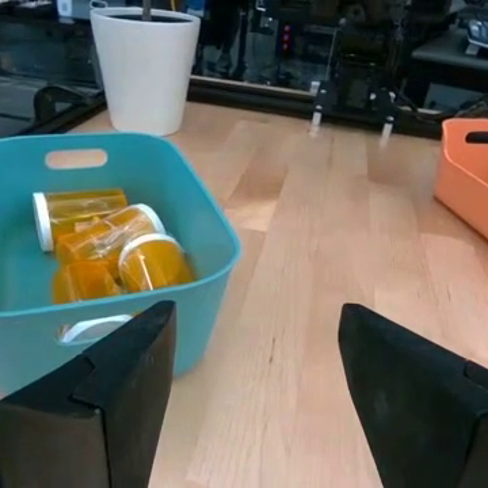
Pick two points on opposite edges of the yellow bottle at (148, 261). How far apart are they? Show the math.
True size ≈ 4.5 cm
Edge pixels: (118, 267), (183, 255)
Apparent size = √((183 - 118)² + (267 - 255)²) = 66 px
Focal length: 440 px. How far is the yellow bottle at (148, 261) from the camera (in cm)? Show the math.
Distance from the camera = focal length × true size / apparent size = 440 × 4.5 / 66 = 30.0 cm
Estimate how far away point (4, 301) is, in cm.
29.9
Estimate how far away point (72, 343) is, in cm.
20.4
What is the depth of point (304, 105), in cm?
72.8
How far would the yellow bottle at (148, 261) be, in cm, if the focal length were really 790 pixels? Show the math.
Distance from the camera = focal length × true size / apparent size = 790 × 4.5 / 66 = 53.9 cm
